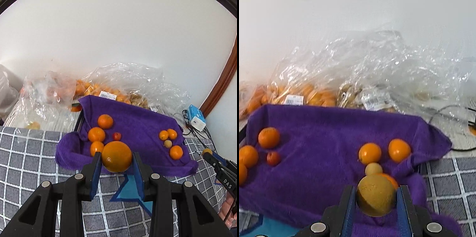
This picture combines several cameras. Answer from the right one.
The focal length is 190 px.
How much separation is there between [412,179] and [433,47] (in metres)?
0.321

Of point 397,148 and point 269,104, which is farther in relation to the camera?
point 269,104

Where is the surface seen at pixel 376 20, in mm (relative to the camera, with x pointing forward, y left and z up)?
(394, -38, 222)

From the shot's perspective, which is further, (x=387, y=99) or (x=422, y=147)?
(x=387, y=99)

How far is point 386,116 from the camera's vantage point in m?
0.328

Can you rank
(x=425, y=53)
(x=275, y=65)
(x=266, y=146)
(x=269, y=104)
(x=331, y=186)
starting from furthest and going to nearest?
1. (x=275, y=65)
2. (x=269, y=104)
3. (x=425, y=53)
4. (x=266, y=146)
5. (x=331, y=186)

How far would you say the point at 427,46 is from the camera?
40.7 centimetres

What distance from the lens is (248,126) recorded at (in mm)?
343

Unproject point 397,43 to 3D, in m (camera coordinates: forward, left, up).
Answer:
(0.394, -0.083, 0.165)

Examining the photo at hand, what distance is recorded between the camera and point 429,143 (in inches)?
10.88

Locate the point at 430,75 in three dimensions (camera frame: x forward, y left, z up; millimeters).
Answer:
(364, -143, 90)

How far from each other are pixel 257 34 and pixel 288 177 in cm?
39.8

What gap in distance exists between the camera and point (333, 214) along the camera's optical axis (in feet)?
0.279

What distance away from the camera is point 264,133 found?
317mm

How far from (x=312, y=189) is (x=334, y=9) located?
1.224 feet

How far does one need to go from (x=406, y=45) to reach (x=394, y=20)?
6.7cm

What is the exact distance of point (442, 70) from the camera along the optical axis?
0.348 m

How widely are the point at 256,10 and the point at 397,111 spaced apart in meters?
0.438

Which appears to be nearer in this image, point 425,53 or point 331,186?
point 331,186

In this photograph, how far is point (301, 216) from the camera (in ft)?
0.618

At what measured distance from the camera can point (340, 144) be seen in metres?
0.319

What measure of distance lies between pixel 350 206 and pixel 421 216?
3.7cm

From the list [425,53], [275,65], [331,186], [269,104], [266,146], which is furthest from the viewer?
[275,65]
